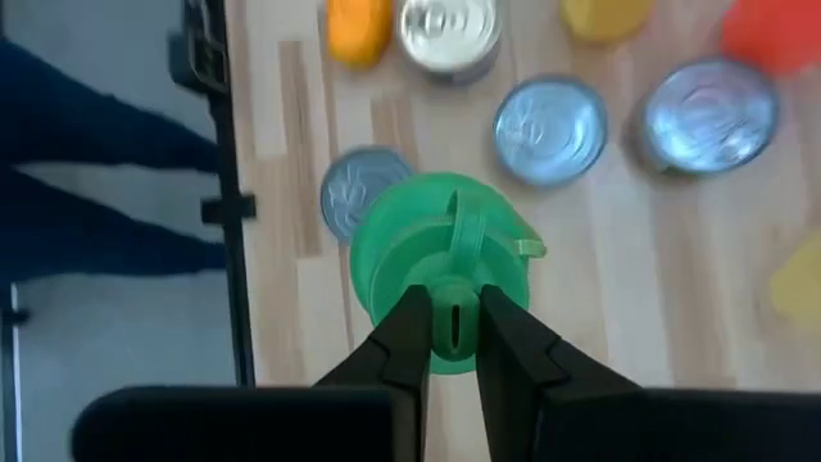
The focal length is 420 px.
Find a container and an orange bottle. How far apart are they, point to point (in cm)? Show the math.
Container: pixel (445, 27), depth ≈ 33.4 cm
Orange bottle: pixel (771, 26), depth ≈ 28.0 cm
Difference across the image ≈ 21.6 cm
Depth difference = 33.4 - 28.0 = 5.4 cm
Distance = √(difference across the image² + depth difference²) = √(21.6² + 5.4²) = 22.3 cm
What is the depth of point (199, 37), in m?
0.382
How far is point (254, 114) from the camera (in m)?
0.418
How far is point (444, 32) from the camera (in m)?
0.334
